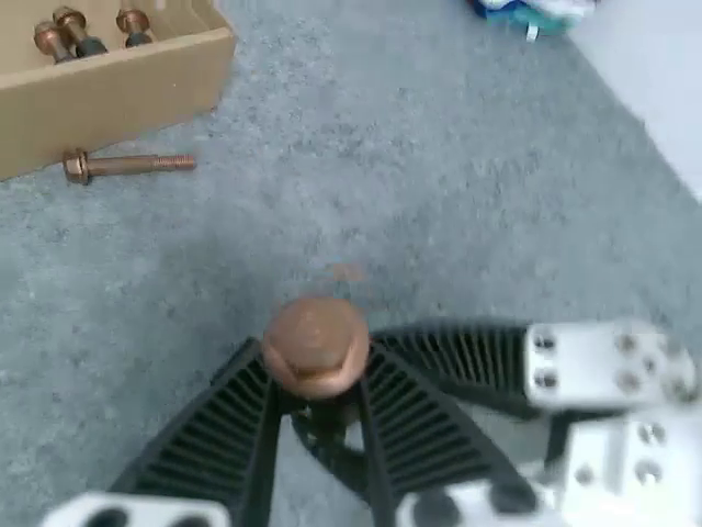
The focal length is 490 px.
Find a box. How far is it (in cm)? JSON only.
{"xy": [109, 92], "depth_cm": 26.6}
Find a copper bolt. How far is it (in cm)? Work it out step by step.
Location: (315, 347)
Edge pixels: (313, 399), (317, 297)
Apparent size = √((317 − 313)² + (399 − 297)²) = 102 px
Real size ≈ 2.2 cm
Distance = focal length × real size / apparent size = 490 × 2.2 / 102 = 10.6 cm
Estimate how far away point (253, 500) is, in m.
0.081
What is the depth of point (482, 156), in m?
0.450
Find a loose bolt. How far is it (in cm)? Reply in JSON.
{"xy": [125, 166], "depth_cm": 29.3}
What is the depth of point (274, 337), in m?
0.108
